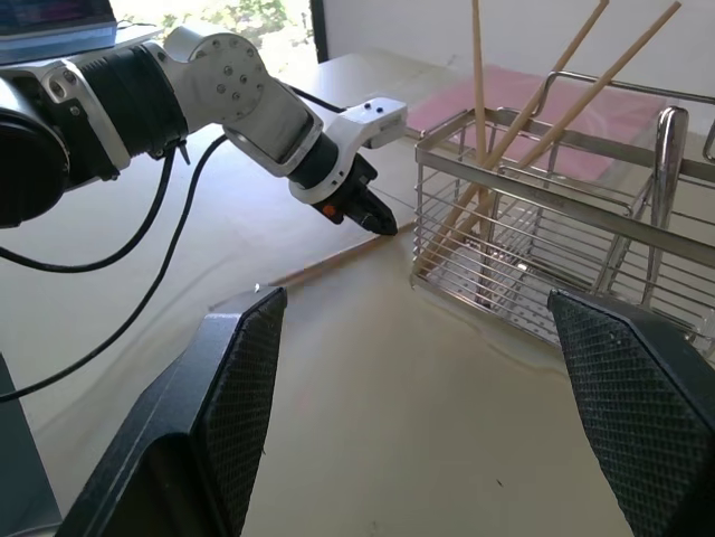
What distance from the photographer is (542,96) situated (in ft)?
1.054

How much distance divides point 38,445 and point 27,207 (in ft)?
0.580

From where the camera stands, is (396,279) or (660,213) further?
(396,279)

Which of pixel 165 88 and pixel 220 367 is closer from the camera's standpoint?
pixel 220 367

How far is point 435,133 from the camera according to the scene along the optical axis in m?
0.295

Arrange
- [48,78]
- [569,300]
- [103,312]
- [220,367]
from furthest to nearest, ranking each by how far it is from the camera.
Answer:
[103,312], [48,78], [569,300], [220,367]

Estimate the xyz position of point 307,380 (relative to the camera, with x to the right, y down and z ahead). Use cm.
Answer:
(-3.2, 8.2, 32.0)

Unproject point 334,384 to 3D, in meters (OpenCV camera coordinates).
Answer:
(-0.013, 0.084, 0.317)

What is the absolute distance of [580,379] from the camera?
0.088m

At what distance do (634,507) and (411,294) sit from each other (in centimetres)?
31.2

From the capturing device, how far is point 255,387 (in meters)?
0.076

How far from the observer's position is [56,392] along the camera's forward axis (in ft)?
1.061

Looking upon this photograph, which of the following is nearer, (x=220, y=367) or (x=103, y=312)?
(x=220, y=367)

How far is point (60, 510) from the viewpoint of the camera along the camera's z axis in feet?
0.861

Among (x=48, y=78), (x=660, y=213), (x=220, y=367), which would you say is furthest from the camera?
(x=660, y=213)

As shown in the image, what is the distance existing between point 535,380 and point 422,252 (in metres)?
0.132

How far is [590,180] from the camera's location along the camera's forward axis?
1.622 feet

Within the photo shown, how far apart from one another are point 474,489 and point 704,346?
0.689ft

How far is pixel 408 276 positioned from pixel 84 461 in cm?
28.0

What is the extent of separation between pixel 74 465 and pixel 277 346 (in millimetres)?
274

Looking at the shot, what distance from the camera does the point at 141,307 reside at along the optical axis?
14.89 inches

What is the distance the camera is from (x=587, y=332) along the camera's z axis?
0.085m

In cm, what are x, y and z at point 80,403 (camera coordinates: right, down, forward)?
(-19.7, 9.8, 31.6)
